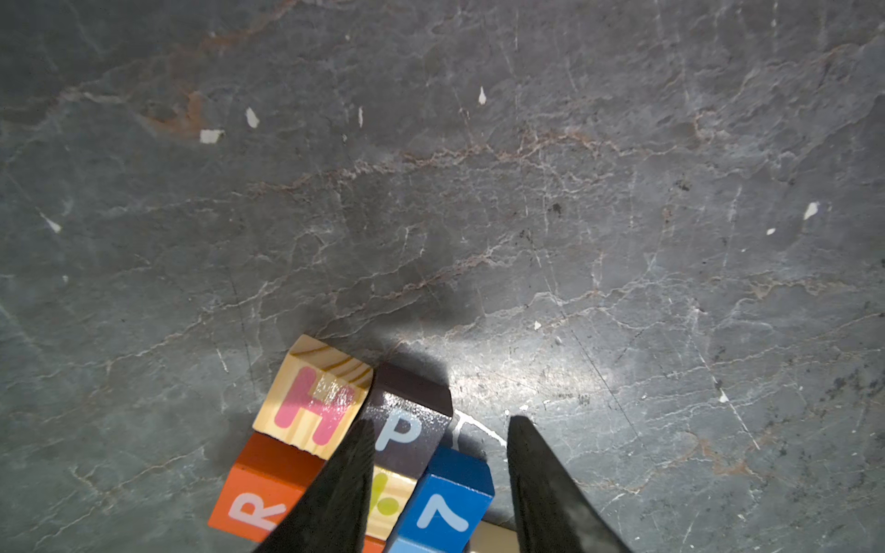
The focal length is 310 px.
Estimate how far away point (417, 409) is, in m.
0.108
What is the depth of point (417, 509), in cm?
11.8
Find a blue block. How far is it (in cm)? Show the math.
Pixel: (453, 496)
Endpoints: (414, 490), (477, 524)
Size in the image = √((477 - 414)² + (524 - 490)²) = 72 px
Actual size ≈ 2.9 cm
Depth = focal length × actual size / size in the image = 310 × 2.9 / 72 = 12.5 cm
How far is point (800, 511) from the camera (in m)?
0.155
